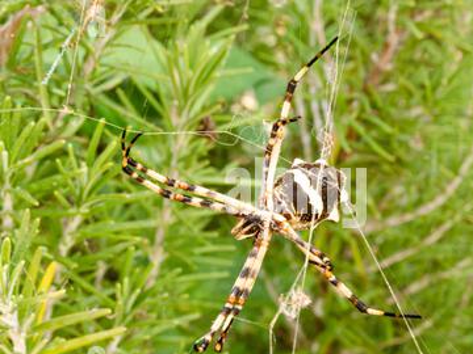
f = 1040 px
What's the spider's width? Measure in centimeters. Just the number.
Answer: 5.5
Please tell me the depth of the spider as seen from the camera. Measure in centimeters. Just the number.
Answer: 18.5
